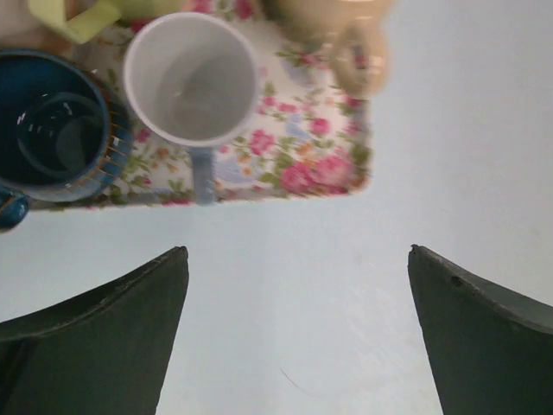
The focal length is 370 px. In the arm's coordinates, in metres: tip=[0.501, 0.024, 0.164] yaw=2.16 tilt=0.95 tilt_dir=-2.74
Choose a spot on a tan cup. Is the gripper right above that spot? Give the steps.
Tan cup: pixel (340, 26)
Where the gripper would land: (255, 242)
Gap right in the picture ≈ 0.041 m
Gap up in the picture ≈ 0.133 m
Picture right, in the arm's axes = (cos(yaw), sin(yaw)) = (cos(2.16), sin(2.16)) = (-0.556, 0.831)
Picture up, in the arm's axes = (-sin(yaw), cos(yaw)) = (-0.831, -0.556)
Move = gap right * picture right + gap up * picture up = 0.041 * (-0.556, 0.831) + 0.133 * (-0.831, -0.556) = (-0.133, -0.040) m
New position = tip + move = (0.501, 0.024) + (-0.133, -0.040) = (0.368, -0.016) m
Distance to move = sqrt((-0.133)^2 + (-0.040)^2) = 0.139 m
Lined up (within 0.02 m)? 0.139 >= 0.02, so no
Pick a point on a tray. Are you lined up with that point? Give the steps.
Tray: pixel (314, 173)
Where the gripper would land: (255, 242)
Gap right in the picture ≈ 0.046 m
Gap up in the picture ≈ 0.055 m
Picture right, in the arm's axes = (cos(yaw), sin(yaw)) = (cos(2.16), sin(2.16)) = (-0.556, 0.831)
Picture up, in the arm's axes = (-sin(yaw), cos(yaw)) = (-0.831, -0.556)
Move = gap right * picture right + gap up * picture up = 0.046 * (-0.556, 0.831) + 0.055 * (-0.831, -0.556) = (-0.071, 0.008) m
New position = tip + move = (0.501, 0.024) + (-0.071, 0.008) = (0.430, 0.032) m
Distance to move = sqrt((-0.071)^2 + 0.008^2) = 0.071 m
Lined up (within 0.02 m)? 0.071 >= 0.02, so no
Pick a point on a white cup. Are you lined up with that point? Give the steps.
White cup: pixel (190, 78)
Where the gripper would land: (255, 242)
Gap right in the picture ≈ -0.049 m
Gap up in the picture ≈ 0.112 m
Picture right, in the arm's axes = (cos(yaw), sin(yaw)) = (cos(2.16), sin(2.16)) = (-0.556, 0.831)
Picture up, in the arm's axes = (-sin(yaw), cos(yaw)) = (-0.831, -0.556)
Move = gap right * picture right + gap up * picture up = -0.049 * (-0.556, 0.831) + 0.112 * (-0.831, -0.556) = (-0.066, -0.103) m
New position = tip + move = (0.501, 0.024) + (-0.066, -0.103) = (0.435, -0.079) m
Distance to move = sqrt((-0.066)^2 + (-0.103)^2) = 0.122 m
Lined up (within 0.02 m)? 0.122 >= 0.02, so no
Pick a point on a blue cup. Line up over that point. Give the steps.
Blue cup: pixel (28, 130)
Where the gripper would land: (255, 242)
Gap right in the picture ≈ -0.148 m
Gap up in the picture ≈ 0.074 m
Picture right, in the arm's axes = (cos(yaw), sin(yaw)) = (cos(2.16), sin(2.16)) = (-0.556, 0.831)
Picture up, in the arm's axes = (-sin(yaw), cos(yaw)) = (-0.831, -0.556)
Move = gap right * picture right + gap up * picture up = -0.148 * (-0.556, 0.831) + 0.074 * (-0.831, -0.556) = (0.021, -0.164) m
New position = tip + move = (0.501, 0.024) + (0.021, -0.164) = (0.522, -0.140) m
Distance to move = sqrt(0.021^2 + (-0.164)^2) = 0.165 m
Already lined up (within 0.02 m)? 0.165 >= 0.02, so no
